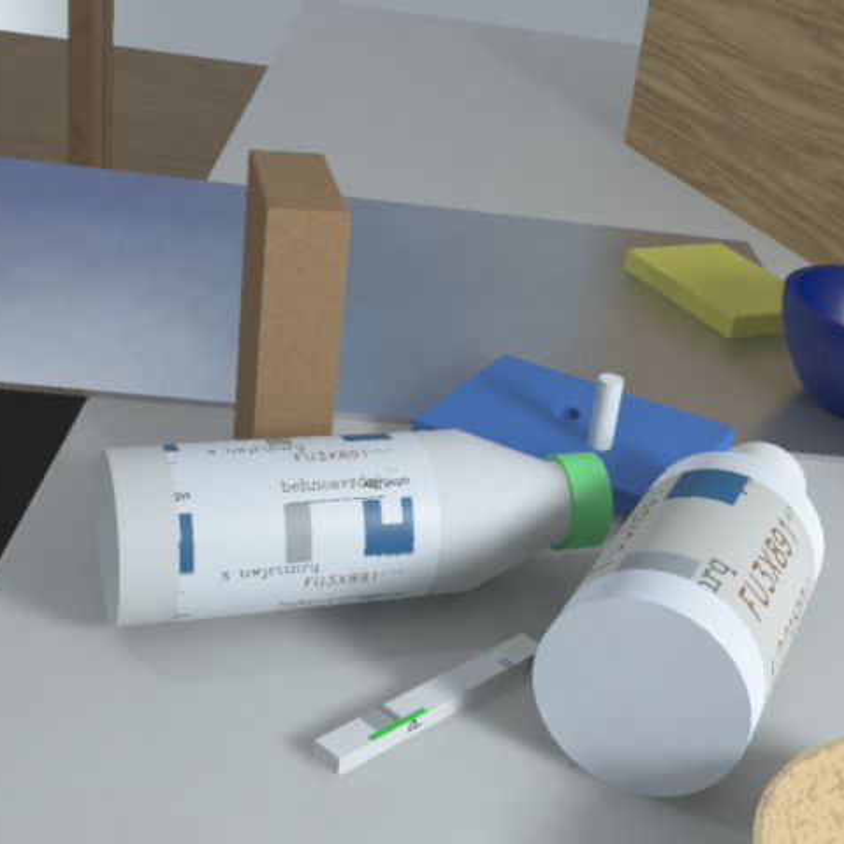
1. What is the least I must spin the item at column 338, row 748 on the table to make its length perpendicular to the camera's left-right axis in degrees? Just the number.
43
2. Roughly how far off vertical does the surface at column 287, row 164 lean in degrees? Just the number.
90
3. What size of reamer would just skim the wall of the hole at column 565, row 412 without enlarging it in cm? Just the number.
1.2
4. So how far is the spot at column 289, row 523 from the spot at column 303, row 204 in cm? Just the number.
9.5
